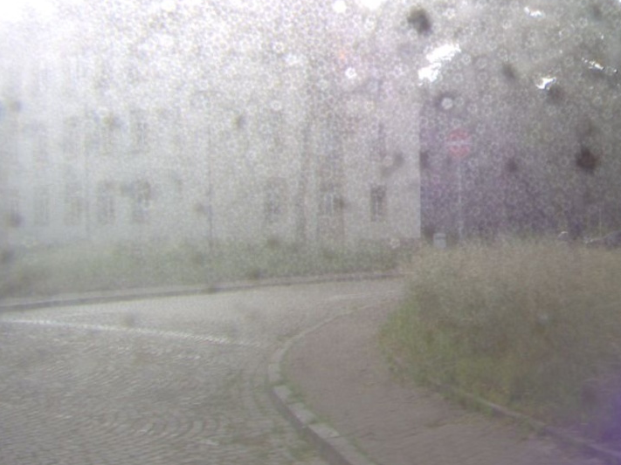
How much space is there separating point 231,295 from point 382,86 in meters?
33.8

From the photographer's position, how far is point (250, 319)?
16017 mm

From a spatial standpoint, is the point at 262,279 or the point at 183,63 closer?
the point at 262,279

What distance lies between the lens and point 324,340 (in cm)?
1200

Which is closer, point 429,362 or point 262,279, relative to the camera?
point 429,362

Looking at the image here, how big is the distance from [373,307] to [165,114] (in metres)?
31.1

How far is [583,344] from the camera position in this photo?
6845 millimetres

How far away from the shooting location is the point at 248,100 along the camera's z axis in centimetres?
4551

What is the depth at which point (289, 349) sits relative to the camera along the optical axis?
37.3 feet

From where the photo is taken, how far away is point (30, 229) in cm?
5481

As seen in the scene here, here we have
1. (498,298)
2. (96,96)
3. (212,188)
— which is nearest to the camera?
(498,298)

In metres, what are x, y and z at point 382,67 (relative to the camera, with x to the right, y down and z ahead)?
(4.44, -9.70, 53.05)

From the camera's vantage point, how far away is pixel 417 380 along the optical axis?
839cm

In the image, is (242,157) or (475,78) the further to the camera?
(242,157)

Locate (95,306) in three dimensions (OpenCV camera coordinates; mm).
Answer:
(-4317, 1494, 19445)

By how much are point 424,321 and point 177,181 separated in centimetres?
3577

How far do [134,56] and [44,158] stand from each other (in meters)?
9.46

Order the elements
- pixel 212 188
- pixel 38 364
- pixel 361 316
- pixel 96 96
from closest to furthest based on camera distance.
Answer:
pixel 38 364 < pixel 361 316 < pixel 212 188 < pixel 96 96

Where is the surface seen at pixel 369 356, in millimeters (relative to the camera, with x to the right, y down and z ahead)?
(712, 1424, 10345)

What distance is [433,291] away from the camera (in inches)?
401

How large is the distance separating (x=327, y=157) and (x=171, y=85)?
9.11 meters

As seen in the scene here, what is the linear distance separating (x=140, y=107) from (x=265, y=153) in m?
6.79

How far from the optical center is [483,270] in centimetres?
915
